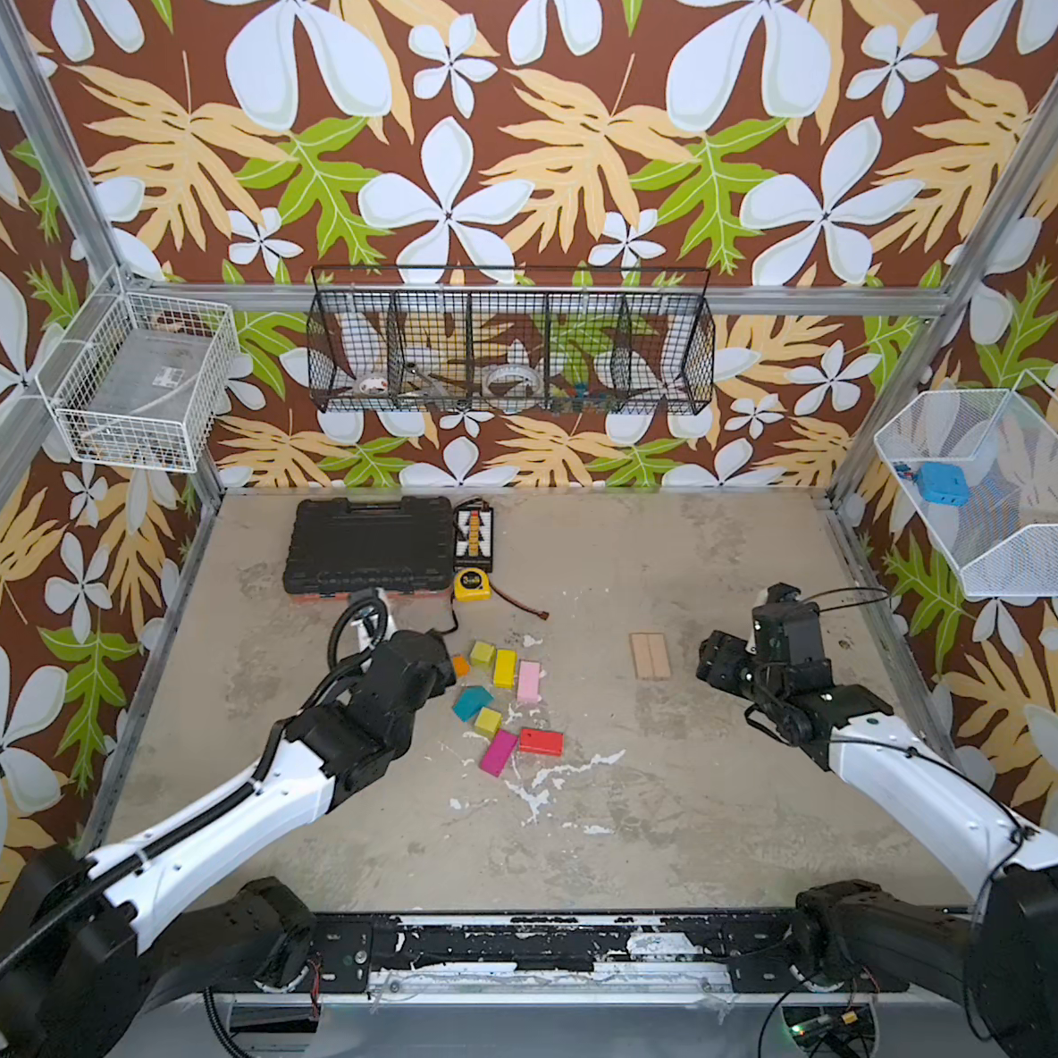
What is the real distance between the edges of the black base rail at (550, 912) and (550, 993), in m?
0.080
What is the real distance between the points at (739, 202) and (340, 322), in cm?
58.0
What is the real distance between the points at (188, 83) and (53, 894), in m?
0.838
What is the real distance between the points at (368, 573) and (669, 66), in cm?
76.4
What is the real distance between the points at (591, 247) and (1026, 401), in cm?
58.7
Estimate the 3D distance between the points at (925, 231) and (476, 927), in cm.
108.1
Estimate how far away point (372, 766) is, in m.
0.592
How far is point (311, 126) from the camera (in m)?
0.794
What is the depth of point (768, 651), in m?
0.688
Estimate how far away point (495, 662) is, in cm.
98.7
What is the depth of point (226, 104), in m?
0.766
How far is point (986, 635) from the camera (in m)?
0.893
